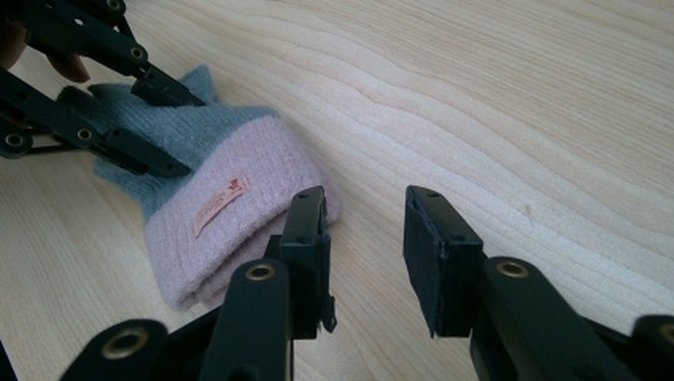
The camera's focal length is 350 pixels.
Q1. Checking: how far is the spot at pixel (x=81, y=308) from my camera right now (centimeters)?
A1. That's 17.8 cm.

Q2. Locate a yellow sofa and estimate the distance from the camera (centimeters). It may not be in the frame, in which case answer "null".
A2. null

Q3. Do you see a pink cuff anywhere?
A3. yes

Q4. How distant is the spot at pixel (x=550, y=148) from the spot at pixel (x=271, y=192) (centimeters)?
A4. Best guess: 13.1 cm.

